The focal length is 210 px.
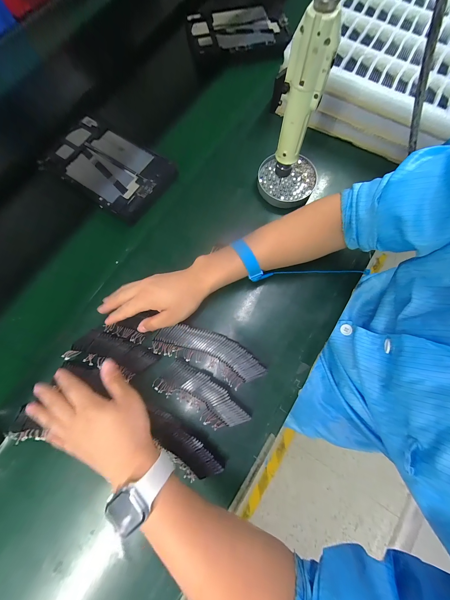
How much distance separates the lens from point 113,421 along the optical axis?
0.873ft

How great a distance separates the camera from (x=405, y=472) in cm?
21.5

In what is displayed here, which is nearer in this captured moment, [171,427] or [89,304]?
[171,427]

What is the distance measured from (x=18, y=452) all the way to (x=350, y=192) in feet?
2.067

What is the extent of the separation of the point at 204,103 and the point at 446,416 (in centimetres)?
61.3

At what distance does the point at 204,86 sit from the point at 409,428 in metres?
0.874

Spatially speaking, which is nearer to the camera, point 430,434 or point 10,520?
point 430,434

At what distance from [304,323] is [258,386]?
13.1cm

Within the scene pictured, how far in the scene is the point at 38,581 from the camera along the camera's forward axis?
30.6cm

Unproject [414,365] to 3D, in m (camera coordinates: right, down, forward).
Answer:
(0.205, 0.069, 0.218)

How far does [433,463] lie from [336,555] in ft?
0.482

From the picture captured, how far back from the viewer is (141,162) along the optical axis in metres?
0.420

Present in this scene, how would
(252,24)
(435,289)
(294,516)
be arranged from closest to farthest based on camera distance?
(435,289) < (252,24) < (294,516)

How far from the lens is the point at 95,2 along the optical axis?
1.972 ft

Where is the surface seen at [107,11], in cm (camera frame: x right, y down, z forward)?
(-35.3, -87.4, 62.4)

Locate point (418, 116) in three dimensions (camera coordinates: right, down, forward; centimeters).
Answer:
(29.7, -28.1, 29.9)

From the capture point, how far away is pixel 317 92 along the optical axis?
8.50 inches

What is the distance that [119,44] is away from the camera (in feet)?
2.299

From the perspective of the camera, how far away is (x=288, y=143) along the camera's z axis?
0.276 metres

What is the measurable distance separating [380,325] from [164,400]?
1.177 feet

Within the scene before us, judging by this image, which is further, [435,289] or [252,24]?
[252,24]

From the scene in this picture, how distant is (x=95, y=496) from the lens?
327 mm

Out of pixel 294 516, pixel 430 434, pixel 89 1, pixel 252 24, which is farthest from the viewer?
pixel 294 516
